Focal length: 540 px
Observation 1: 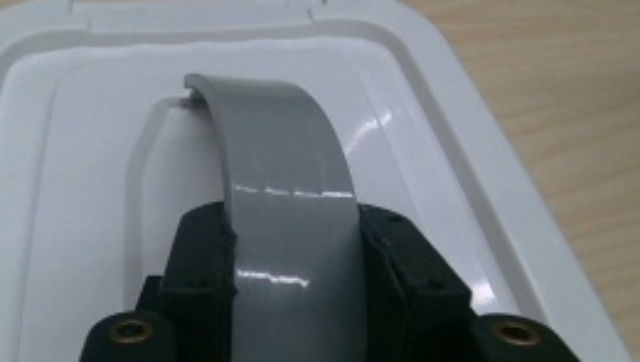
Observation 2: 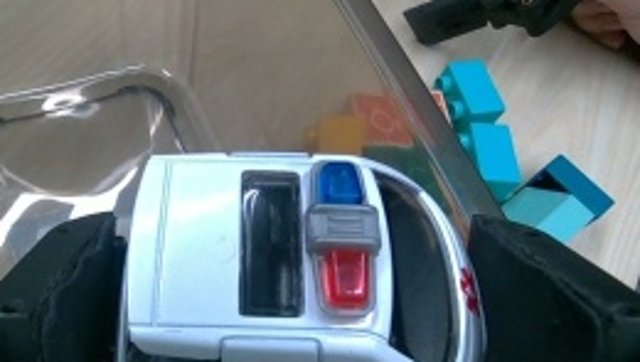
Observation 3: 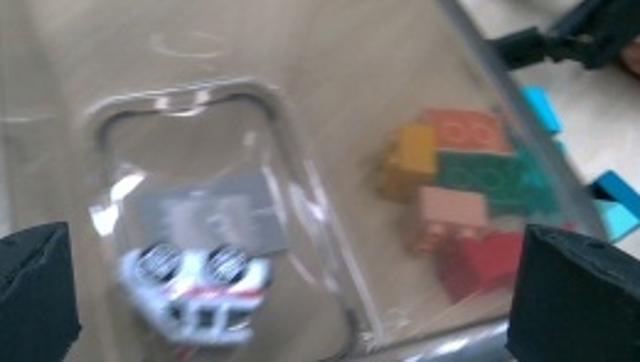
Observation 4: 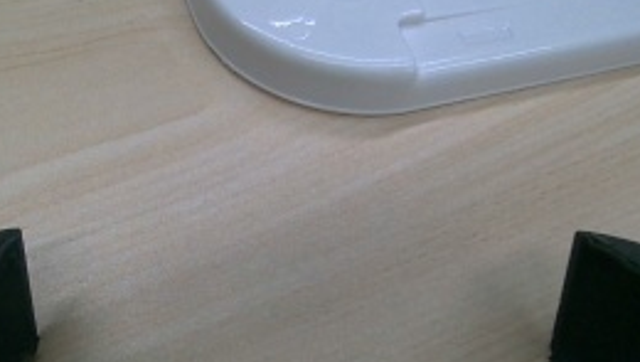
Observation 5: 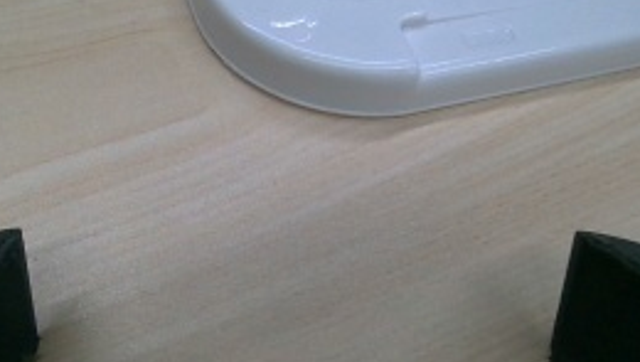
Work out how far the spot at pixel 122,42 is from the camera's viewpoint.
12.8 centimetres.
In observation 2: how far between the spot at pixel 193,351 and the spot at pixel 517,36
33.4 centimetres.
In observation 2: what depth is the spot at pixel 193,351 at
7.4 centimetres.
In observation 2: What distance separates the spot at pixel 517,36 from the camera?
35.6 centimetres.
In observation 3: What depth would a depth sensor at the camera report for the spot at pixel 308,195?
30.2 centimetres.
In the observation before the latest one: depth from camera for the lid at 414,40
12.2 centimetres.
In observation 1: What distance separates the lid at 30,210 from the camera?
13.7 centimetres.
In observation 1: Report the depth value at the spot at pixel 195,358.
7.2 centimetres.
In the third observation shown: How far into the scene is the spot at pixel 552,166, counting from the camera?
17.5 centimetres.
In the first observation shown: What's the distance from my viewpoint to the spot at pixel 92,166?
15.0 centimetres.
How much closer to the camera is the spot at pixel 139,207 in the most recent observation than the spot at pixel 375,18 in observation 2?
4.1 centimetres.
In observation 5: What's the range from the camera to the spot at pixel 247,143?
11.7 centimetres.
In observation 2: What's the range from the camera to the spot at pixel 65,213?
23.2 centimetres.
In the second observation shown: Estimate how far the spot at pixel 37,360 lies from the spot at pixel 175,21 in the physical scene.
27.2 centimetres.
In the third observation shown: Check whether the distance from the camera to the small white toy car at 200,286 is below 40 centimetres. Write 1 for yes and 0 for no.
1
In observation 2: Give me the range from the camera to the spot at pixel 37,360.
6.2 centimetres.
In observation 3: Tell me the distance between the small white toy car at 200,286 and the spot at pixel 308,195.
10.4 centimetres.
